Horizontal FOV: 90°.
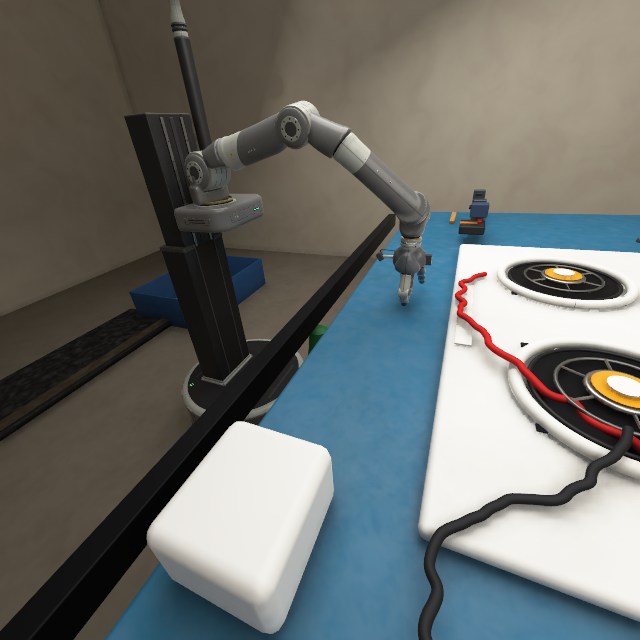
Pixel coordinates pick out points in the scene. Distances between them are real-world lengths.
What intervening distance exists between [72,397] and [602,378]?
2417 millimetres

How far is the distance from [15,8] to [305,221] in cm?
303.2

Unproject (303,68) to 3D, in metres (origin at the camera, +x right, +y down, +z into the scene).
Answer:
(-0.149, -2.273, 2.874)

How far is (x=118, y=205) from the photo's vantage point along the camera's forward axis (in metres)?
3.780

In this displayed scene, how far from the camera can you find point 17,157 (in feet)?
9.447

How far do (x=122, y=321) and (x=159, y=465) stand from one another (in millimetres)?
2347

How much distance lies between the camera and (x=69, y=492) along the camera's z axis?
136.7 centimetres

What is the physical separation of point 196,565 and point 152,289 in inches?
108.61

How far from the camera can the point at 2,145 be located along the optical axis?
9.109ft

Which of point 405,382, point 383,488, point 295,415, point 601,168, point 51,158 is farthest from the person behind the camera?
point 51,158

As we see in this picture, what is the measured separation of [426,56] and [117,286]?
354.0cm

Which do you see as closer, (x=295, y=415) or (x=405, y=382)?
(x=295, y=415)

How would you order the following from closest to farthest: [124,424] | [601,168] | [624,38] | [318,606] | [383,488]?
[318,606], [383,488], [124,424], [624,38], [601,168]

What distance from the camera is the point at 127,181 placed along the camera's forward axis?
3838mm

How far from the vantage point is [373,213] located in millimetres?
3274

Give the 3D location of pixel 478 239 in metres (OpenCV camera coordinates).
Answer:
(0.781, -0.397, 1.566)

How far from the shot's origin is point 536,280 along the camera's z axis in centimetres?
102.8

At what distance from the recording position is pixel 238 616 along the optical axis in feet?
1.237

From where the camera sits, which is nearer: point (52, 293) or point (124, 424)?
point (124, 424)

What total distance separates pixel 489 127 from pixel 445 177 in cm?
46.7

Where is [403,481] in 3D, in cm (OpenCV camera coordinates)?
(14.1, 27.2, 53.5)

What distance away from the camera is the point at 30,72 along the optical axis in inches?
113.31
